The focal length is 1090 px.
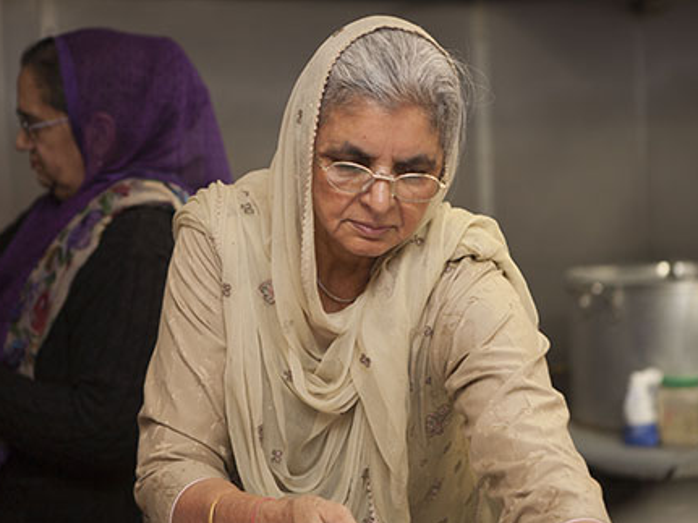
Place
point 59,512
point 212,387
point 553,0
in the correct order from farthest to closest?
point 553,0, point 59,512, point 212,387

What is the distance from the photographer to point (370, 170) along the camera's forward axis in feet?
3.65

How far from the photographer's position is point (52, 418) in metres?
1.52

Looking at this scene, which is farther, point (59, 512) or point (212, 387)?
point (59, 512)

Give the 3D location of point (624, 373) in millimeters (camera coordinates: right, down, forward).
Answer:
(648, 263, 2557)

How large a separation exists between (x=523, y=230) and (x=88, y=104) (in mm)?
1886

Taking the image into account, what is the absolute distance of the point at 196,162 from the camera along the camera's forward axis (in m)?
1.73

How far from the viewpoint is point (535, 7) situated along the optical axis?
3.25 meters

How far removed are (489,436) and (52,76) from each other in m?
0.96

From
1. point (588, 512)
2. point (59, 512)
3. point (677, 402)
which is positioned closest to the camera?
point (588, 512)

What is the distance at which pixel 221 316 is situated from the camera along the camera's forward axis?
1201mm

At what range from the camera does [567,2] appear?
3.31 metres

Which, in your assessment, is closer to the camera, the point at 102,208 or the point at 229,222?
the point at 229,222

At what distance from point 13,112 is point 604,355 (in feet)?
5.06

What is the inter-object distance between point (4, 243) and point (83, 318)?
0.57 meters

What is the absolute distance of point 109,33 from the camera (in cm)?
170

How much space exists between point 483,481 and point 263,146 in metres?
1.87

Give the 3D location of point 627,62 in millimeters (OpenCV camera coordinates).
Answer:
(880, -630, 3425)

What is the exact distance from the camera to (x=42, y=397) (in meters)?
1.54

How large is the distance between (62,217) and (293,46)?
1.37 m

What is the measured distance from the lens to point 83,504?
161cm

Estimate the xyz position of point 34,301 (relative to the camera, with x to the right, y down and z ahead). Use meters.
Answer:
(-0.47, 0.06, 1.66)
